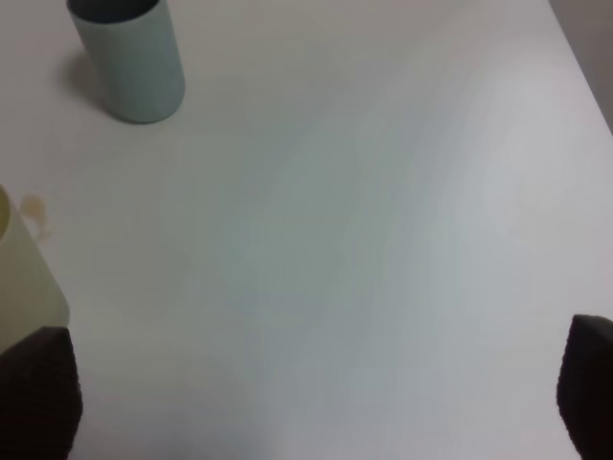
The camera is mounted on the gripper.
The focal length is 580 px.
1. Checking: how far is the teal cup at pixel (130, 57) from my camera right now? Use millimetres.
~405 millimetres.
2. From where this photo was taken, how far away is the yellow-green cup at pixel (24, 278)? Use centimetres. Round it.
~30 centimetres.
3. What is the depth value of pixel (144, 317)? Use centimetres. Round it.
~37 centimetres.
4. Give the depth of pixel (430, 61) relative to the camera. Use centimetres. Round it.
~52 centimetres.
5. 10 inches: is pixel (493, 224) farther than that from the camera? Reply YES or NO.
YES.
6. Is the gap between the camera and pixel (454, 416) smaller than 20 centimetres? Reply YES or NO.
NO.
